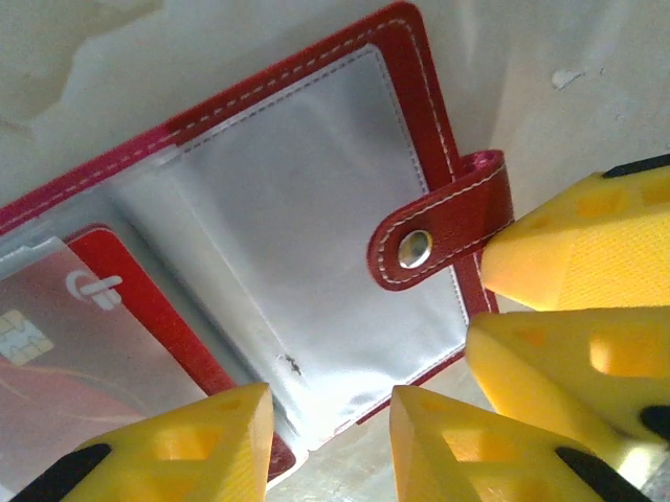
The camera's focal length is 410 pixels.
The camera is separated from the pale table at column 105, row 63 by 3 in.
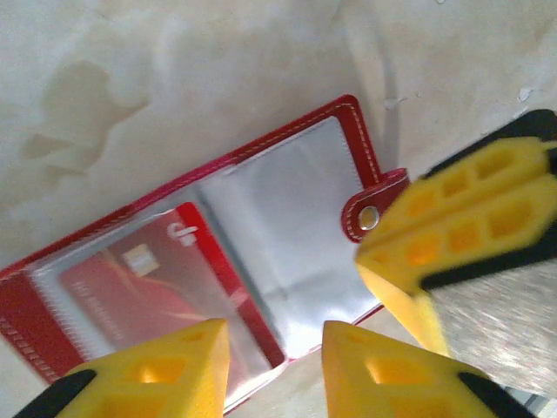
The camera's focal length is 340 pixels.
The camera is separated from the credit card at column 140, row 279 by 5 in.
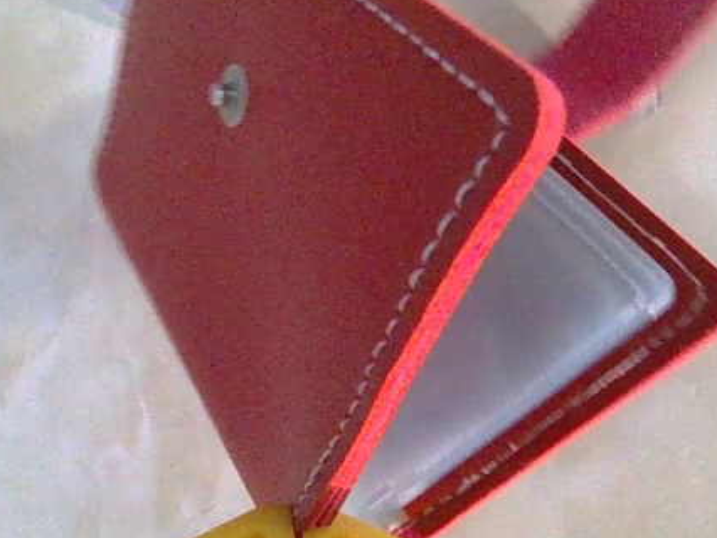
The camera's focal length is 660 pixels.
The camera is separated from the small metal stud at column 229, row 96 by 4 in.
